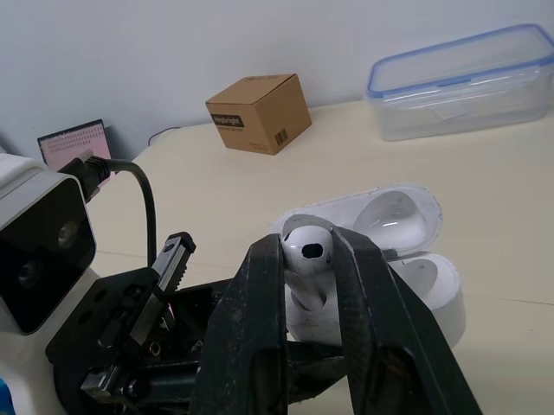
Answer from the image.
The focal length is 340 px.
Of the white earbud seen at <308, 245> and the point at <158, 362>, the shallower in depth is the white earbud seen at <308, 245>.
The range from the camera to the case seen at <428, 281> is 10cm.
From the lens, the point at <260, 244> is about 9cm away.
The straight-line distance between the case seen at <428, 281> and the white earbud seen at <308, 245> is 4cm.
Measured from the camera, the farther of the point at <254, 159> and the point at <21, 247> is the point at <254, 159>.
